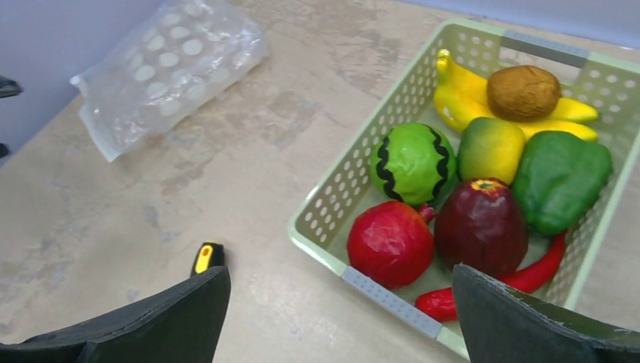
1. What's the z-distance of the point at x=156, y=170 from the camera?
50.1 centimeters
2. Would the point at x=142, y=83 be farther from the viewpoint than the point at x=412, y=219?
yep
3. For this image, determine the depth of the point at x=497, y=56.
38.6 centimeters
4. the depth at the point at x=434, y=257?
35.0 centimeters
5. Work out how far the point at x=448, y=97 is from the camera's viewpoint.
38.0 centimeters
